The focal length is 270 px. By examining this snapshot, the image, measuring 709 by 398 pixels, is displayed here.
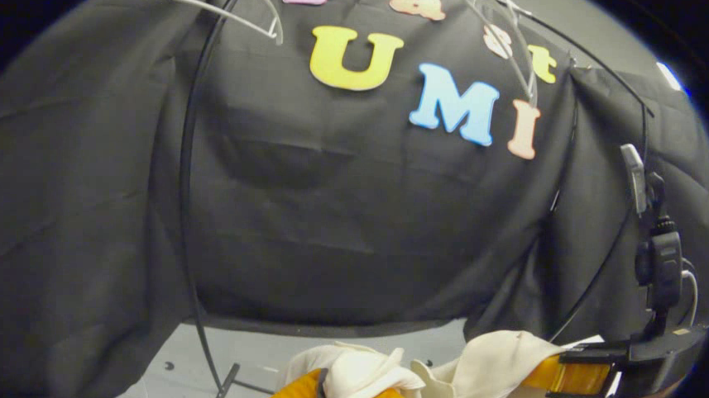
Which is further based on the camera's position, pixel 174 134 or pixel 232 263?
pixel 232 263

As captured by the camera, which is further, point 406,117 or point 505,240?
point 505,240

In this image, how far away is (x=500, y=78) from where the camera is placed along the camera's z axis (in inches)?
35.78

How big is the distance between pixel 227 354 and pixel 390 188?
106.7cm

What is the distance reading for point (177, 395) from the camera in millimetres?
574

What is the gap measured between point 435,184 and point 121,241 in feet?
3.725

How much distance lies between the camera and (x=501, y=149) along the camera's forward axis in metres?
0.994

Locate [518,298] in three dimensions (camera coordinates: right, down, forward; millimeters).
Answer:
(913, 565, 1143)

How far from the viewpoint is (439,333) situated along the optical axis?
1.267 meters

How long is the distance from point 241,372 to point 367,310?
2.190 feet

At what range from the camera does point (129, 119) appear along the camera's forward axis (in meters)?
0.564

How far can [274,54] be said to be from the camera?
2.466ft

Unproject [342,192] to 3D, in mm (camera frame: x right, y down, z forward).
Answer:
(-42, -25, 908)

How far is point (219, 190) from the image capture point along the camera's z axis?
0.822 m

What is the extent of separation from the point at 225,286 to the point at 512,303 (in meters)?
1.456

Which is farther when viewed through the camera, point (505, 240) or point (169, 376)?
point (505, 240)

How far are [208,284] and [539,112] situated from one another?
1.733 m

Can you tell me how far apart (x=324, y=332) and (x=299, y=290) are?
334 millimetres

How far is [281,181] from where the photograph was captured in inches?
33.79

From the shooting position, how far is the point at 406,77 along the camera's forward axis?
859 mm

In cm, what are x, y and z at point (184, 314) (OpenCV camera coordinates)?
(-80.7, 59.0, 94.2)
